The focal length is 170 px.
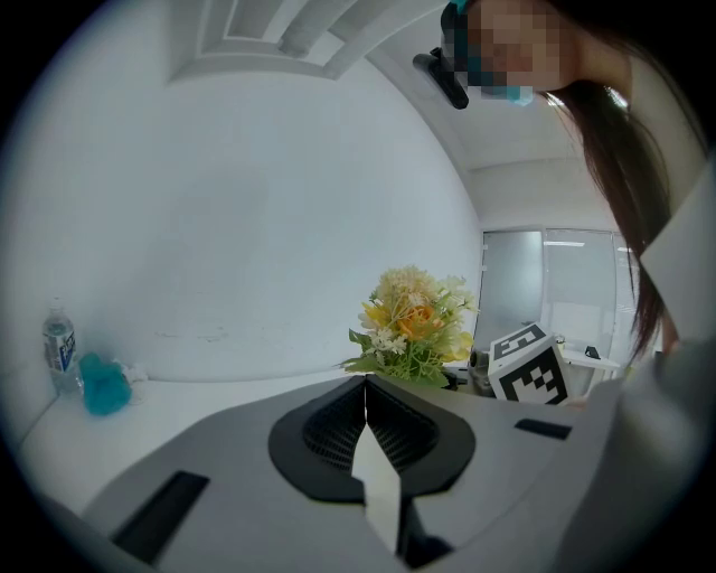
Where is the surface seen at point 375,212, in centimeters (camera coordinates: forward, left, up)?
(67.0, -6.7, 31.5)

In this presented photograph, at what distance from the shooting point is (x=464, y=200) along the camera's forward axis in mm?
1534

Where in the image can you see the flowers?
(410, 323)

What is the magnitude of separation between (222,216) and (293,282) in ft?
0.859

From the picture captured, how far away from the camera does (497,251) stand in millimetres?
1942

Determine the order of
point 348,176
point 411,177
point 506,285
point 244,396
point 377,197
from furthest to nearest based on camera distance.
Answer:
point 506,285, point 411,177, point 377,197, point 348,176, point 244,396

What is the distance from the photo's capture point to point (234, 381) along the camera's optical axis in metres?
0.371

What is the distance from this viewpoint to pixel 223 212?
1.090 ft

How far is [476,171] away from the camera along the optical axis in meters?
2.009

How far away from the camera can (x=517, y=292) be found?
5.732 feet

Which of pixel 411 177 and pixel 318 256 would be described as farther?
pixel 411 177

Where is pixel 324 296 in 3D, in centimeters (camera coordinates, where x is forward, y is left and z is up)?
(55.1, 11.4, -2.9)

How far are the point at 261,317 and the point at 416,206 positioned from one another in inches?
36.35

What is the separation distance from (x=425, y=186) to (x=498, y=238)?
5.953 feet

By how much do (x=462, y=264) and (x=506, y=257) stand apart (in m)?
1.063

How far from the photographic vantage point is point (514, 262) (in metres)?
1.787

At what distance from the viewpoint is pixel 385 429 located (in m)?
0.079

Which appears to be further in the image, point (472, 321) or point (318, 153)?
point (472, 321)
